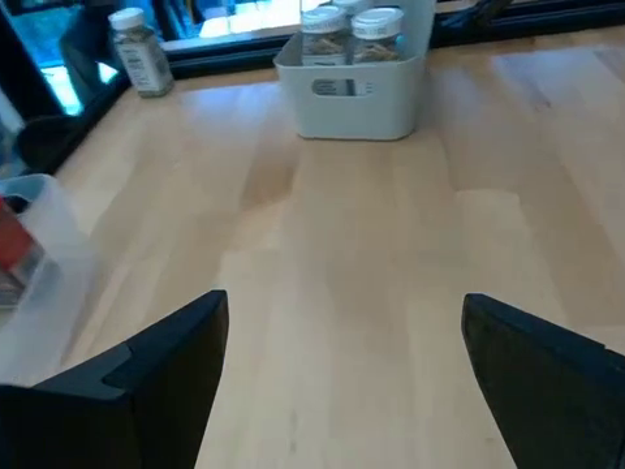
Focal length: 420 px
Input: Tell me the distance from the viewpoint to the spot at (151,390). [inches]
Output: I'd estimate 2.5 in.
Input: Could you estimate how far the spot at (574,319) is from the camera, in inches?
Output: Roughly 10.1 in.
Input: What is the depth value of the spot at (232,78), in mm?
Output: Approximately 594 mm.
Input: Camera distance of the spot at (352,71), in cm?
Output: Its depth is about 37.4 cm.
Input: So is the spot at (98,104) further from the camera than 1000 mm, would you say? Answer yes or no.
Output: No.
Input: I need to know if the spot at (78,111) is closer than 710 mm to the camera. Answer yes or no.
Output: Yes.
